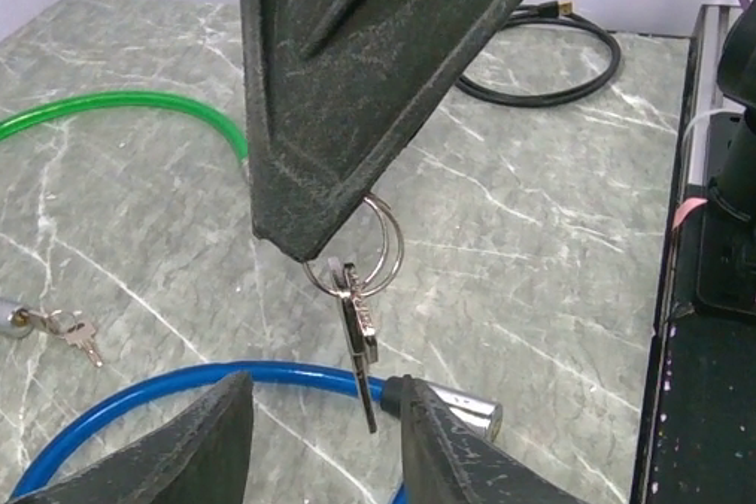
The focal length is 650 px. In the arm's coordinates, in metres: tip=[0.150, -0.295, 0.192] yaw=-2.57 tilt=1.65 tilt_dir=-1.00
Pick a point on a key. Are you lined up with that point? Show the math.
Key: pixel (79, 334)
Where the gripper would land if lowered straight down: (326, 385)
Error right in the picture ≈ -0.190 m
Error up in the picture ≈ 0.177 m
Picture right, in the arm's axes = (cos(yaw), sin(yaw)) = (cos(-2.57), sin(-2.57)) = (-0.841, -0.541)
Picture up, in the arm's axes = (-sin(yaw), cos(yaw)) = (0.541, -0.841)
Move = error right · picture right + error up · picture up = -0.190 · (-0.841, -0.541) + 0.177 · (0.541, -0.841) = (0.256, -0.046) m
Goal = tip + move = (0.150, -0.295) + (0.256, -0.046) = (0.406, -0.341) m
Length of the move = √(0.256² + (-0.046)²) = 0.260 m
Lined up (within 0.02 m)? 0.260 ≥ 0.02, so no
